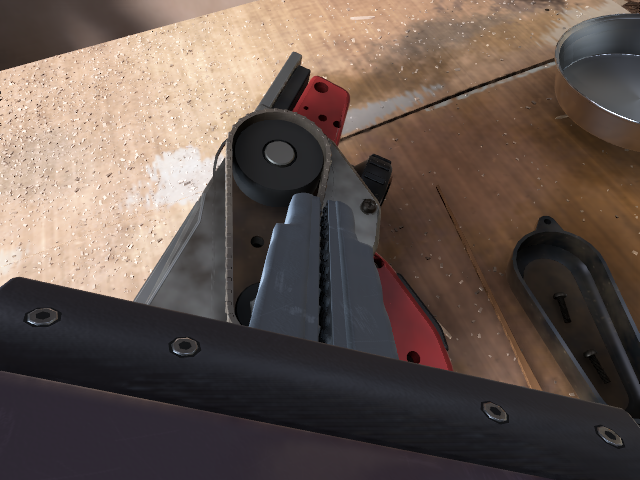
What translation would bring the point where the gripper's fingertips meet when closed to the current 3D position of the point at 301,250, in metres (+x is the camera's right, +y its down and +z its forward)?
(-0.004, 0.010, -0.056)

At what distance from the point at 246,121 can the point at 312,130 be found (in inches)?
1.22

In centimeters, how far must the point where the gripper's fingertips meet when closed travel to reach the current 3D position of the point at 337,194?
3.3

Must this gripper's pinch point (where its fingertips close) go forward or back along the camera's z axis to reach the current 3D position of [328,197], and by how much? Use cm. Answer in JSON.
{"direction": "forward", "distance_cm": 2.6}

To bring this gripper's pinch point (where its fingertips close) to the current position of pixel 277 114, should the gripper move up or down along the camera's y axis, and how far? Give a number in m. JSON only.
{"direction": "up", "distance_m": 0.052}

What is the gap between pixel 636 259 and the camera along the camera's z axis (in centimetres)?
29.3

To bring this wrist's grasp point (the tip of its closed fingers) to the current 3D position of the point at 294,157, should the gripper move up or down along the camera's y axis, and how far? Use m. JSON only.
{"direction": "up", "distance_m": 0.031}

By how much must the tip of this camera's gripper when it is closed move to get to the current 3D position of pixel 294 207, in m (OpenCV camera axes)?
(-0.008, -0.005, -0.022)

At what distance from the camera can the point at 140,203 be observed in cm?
34.5

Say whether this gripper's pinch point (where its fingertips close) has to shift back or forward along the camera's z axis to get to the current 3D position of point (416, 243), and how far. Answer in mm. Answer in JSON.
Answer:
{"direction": "forward", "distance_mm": 124}

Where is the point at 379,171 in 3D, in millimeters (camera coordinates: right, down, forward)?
(35, -40, 262)

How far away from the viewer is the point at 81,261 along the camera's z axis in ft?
1.044

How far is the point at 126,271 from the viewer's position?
311mm

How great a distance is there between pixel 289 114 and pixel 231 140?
0.106 ft

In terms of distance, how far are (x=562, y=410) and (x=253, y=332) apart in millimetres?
55

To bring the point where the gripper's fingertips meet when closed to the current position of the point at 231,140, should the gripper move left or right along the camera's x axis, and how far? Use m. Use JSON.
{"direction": "left", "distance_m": 0.037}

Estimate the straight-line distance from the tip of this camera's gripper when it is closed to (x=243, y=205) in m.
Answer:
0.037

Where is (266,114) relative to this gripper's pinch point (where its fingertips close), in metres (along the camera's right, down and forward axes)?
(-0.024, -0.052, 0.022)

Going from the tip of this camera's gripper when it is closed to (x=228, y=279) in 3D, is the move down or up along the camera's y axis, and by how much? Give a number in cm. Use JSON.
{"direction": "down", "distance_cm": 2.1}

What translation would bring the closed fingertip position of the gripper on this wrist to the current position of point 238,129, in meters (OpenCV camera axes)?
(-0.035, -0.043, 0.015)
